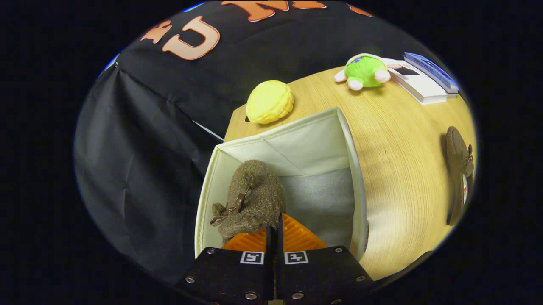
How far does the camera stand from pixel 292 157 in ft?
0.684

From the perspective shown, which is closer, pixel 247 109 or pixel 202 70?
pixel 247 109

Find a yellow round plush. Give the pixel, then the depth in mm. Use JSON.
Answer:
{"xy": [270, 102], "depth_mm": 354}

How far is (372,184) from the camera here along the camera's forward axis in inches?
8.33

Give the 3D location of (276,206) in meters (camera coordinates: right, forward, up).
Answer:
(0.001, 0.130, -0.055)

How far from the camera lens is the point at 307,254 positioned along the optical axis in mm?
60

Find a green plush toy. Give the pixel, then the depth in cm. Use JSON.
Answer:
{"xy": [365, 71], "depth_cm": 21.6}

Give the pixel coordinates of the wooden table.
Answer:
(403, 169)

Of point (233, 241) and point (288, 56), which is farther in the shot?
point (288, 56)

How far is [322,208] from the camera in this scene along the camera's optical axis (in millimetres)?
231

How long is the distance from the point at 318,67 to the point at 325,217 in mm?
640

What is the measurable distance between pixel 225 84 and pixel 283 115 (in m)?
0.455

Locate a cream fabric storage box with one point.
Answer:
(349, 144)

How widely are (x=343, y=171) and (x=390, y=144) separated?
13.0 cm

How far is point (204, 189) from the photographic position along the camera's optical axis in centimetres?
16.6

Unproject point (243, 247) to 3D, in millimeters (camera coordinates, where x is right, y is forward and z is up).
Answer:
(-22, 75, -71)

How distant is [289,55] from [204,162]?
2.550 ft

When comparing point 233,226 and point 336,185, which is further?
point 336,185

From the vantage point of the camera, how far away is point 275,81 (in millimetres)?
378

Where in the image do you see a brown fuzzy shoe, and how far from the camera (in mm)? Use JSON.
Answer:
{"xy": [258, 195], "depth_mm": 133}

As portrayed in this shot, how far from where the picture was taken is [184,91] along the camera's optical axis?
1.908 ft

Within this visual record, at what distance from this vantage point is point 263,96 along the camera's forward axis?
0.359 metres
